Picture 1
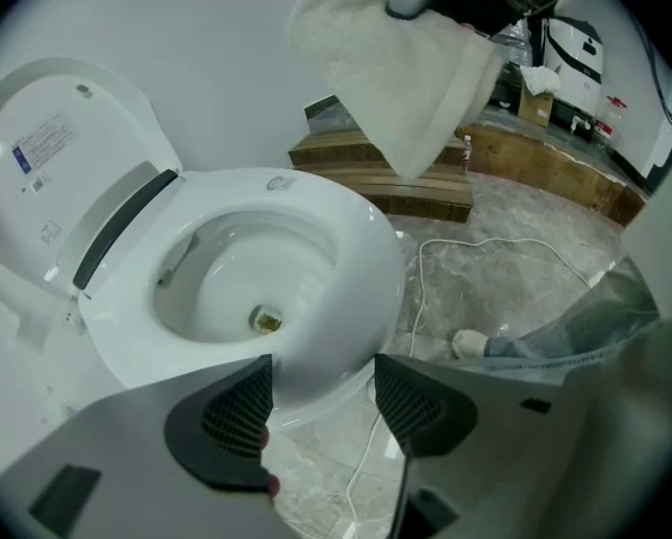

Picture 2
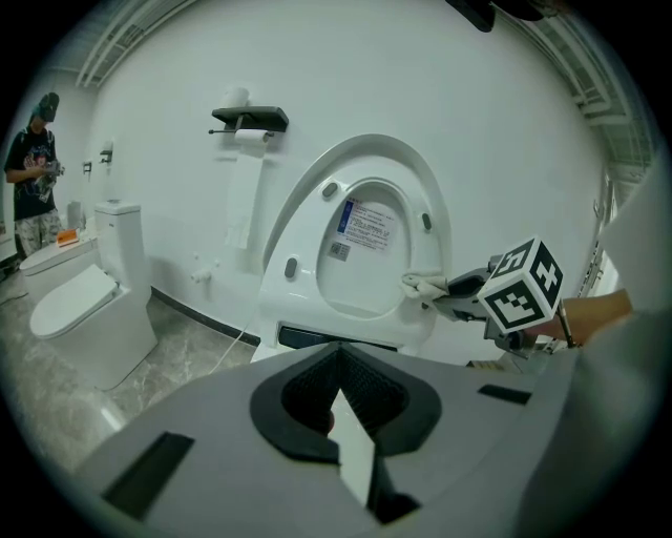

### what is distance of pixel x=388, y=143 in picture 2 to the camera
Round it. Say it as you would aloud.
Thirty-two centimetres.

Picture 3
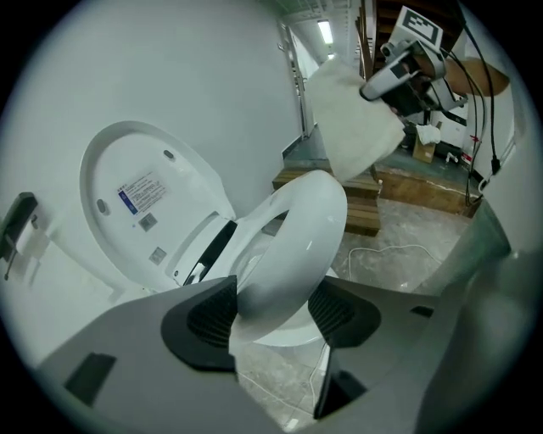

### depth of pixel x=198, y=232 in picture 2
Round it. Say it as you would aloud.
Fifty-nine centimetres.

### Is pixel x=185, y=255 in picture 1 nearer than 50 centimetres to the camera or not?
Yep.

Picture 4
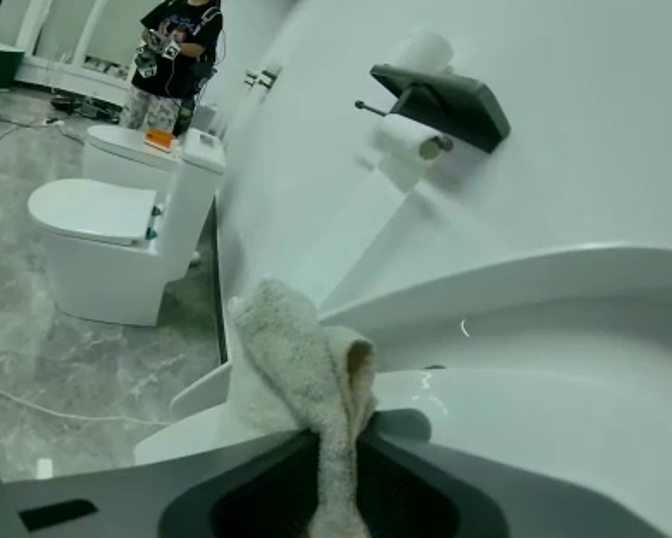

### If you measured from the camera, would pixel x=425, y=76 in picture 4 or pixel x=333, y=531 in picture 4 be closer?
Pixel x=333, y=531 in picture 4.

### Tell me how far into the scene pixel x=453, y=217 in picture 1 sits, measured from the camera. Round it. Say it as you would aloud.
Sixty-nine centimetres.

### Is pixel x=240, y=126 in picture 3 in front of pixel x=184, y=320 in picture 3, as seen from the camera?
Nope.

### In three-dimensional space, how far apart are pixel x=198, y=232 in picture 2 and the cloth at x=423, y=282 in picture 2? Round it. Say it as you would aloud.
Eighty-eight centimetres.

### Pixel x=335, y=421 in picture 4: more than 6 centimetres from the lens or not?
Yep.

